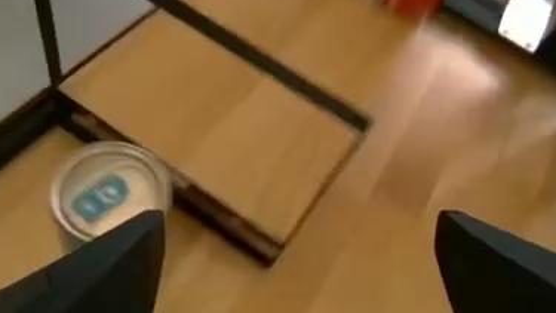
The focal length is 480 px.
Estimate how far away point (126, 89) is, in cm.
35.7
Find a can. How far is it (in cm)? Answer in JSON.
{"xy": [111, 184], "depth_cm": 21.7}
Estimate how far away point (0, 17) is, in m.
1.467
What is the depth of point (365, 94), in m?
0.414
